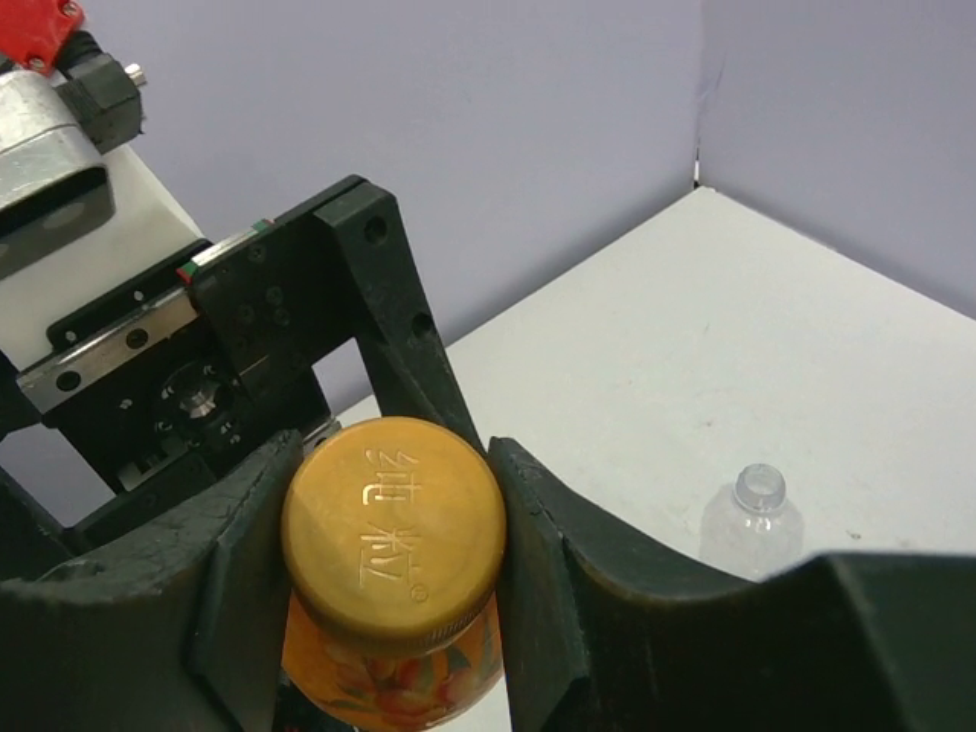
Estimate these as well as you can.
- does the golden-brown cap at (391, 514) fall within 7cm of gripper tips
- yep
